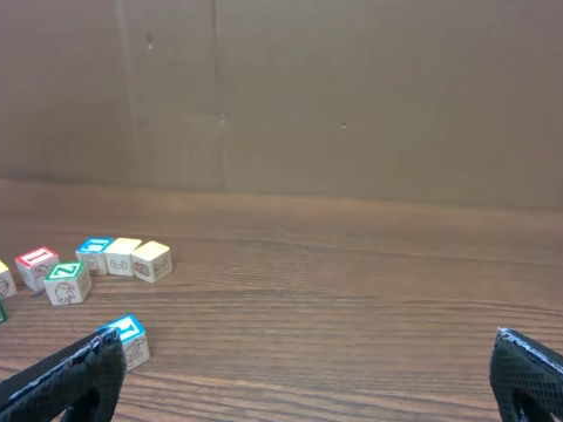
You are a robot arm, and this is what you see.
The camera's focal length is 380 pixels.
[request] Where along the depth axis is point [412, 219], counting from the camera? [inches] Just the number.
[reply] 21.9
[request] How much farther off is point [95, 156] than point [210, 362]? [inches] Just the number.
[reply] 13.3
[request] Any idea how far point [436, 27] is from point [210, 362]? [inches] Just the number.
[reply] 19.6
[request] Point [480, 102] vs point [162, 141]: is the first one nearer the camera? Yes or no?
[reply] yes
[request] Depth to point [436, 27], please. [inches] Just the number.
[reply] 19.8
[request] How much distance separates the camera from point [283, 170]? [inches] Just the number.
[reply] 24.5
